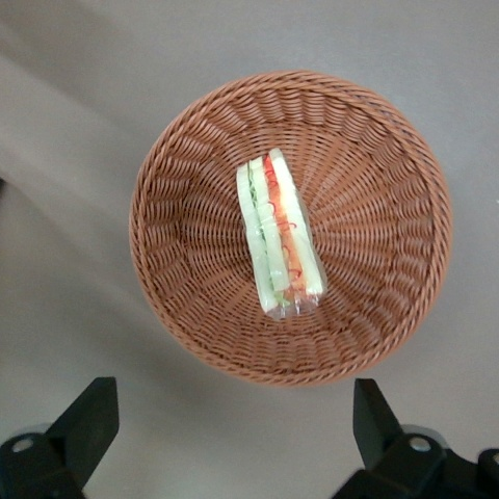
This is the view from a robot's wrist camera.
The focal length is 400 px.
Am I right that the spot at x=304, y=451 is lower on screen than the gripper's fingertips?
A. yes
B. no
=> A
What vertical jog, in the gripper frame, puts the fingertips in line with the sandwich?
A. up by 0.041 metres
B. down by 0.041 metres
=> A
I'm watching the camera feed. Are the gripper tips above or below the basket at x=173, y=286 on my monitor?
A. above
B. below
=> B
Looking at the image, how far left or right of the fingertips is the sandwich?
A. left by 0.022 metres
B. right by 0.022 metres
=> B
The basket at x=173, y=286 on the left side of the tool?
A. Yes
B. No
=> A
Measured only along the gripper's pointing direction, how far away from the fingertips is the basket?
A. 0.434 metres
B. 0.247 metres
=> B
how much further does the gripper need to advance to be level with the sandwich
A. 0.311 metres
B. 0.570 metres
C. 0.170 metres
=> C
